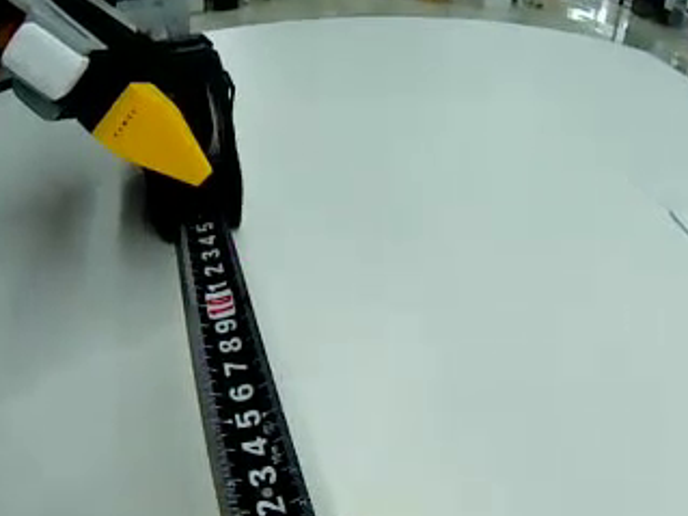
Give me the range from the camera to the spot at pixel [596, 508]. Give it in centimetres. ~12 cm
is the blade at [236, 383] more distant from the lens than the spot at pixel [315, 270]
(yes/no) no
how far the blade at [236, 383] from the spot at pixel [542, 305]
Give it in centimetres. ~14 cm
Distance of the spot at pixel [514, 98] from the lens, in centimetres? ~37 cm
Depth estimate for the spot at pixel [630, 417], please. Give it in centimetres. ~15 cm
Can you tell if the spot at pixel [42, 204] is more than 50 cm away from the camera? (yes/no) no
